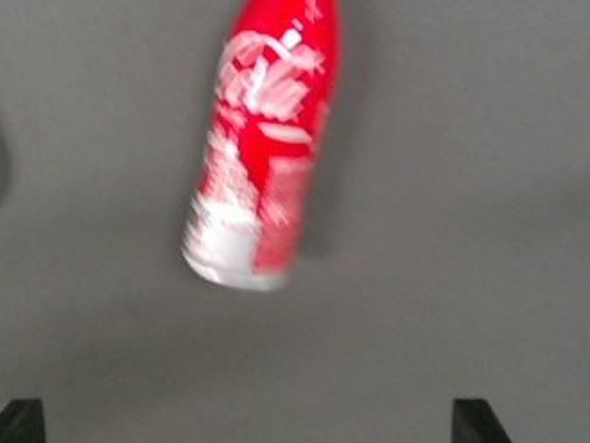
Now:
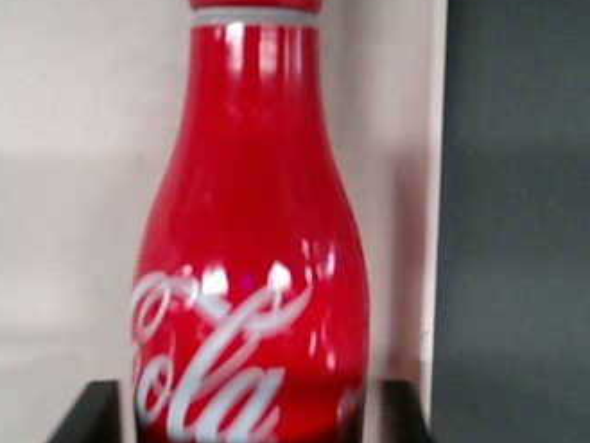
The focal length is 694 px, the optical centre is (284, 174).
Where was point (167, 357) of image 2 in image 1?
moved
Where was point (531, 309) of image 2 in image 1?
out of view
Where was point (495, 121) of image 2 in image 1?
out of view
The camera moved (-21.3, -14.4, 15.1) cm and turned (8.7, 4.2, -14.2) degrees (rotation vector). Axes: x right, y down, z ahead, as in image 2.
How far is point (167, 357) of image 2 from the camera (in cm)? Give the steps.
Match in image 1: it moved, so can't triangulate
Depth: about 12.6 cm
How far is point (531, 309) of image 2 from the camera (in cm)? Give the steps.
Match in image 1: out of view, so can't triangulate
Depth: about 18.5 cm
